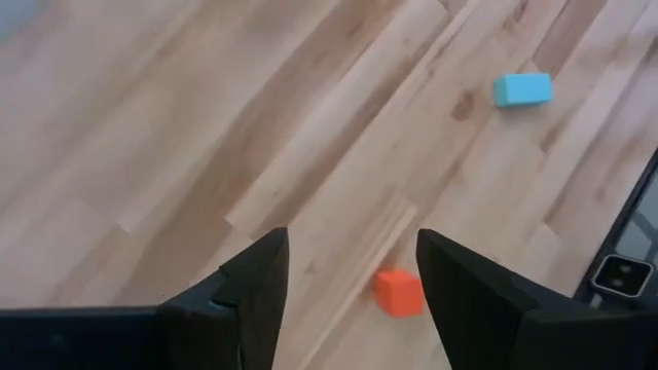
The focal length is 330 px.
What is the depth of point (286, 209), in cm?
27.1
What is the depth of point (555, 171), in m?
0.36
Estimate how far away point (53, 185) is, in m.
0.22
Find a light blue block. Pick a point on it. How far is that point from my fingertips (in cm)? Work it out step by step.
Where the fingertips would meet: pixel (362, 246), depth ~ 11.0 cm
Light blue block: pixel (519, 88), depth ~ 32.6 cm
Forward = object depth - fingertip depth = 32.6 - 11.0 = 21.6 cm
Right of the fingertips ~ 17.5 cm
Down from the fingertips ~ -11.7 cm
Total distance = sqrt(forward**2 + right**2 + down**2) = sqrt(21.6**2 + 17.5**2 + (-11.7)**2) = 30.2 cm
